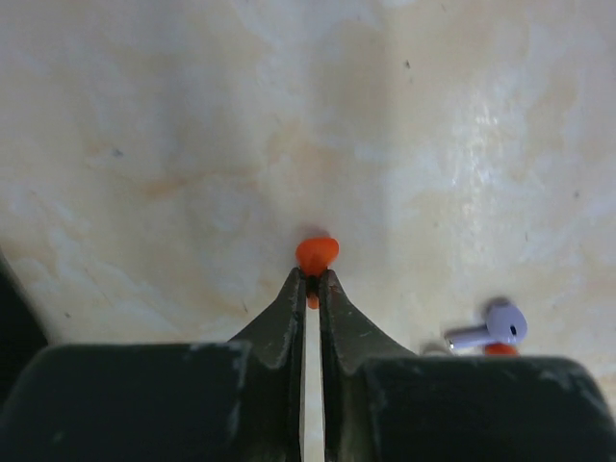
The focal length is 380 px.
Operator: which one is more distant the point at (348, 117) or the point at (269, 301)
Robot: point at (269, 301)
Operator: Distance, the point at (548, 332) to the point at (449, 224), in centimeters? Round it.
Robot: 7
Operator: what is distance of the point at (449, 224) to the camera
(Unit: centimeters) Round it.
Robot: 14
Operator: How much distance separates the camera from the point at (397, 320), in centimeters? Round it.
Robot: 16
